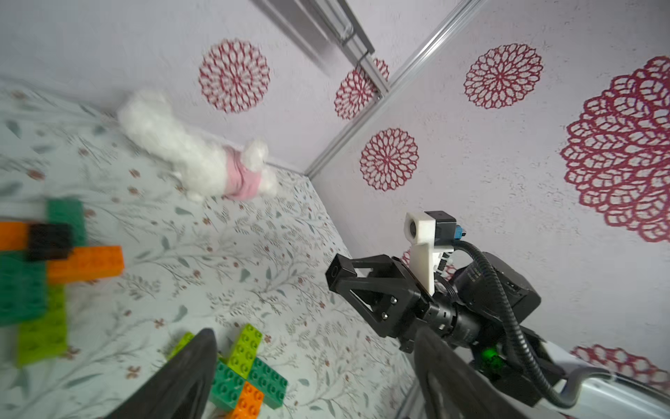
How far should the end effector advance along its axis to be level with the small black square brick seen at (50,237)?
Looks like 0.141 m.
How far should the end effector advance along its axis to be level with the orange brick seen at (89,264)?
Looks like 0.150 m.
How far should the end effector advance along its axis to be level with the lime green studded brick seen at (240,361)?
Looks like 0.135 m.
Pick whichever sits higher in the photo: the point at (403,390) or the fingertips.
In the photo, the fingertips appear higher than the point at (403,390).
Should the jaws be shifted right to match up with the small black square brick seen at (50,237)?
Nope
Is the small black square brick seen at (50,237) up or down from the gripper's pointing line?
In the tool frame, pointing straight at the small black square brick seen at (50,237) requires the gripper to move down.
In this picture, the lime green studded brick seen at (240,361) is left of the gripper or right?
Hmm, left.
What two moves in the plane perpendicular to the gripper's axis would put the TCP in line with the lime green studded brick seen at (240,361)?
It's 0.106 m left and 0.234 m down in the gripper's frame.
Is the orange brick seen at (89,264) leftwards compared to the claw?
Yep
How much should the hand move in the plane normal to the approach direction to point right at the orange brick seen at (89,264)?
To line the gripper up with the orange brick seen at (89,264) in its own frame, it should move 0.263 m left and 0.088 m down.
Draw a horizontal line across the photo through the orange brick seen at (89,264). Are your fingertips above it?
Nope.
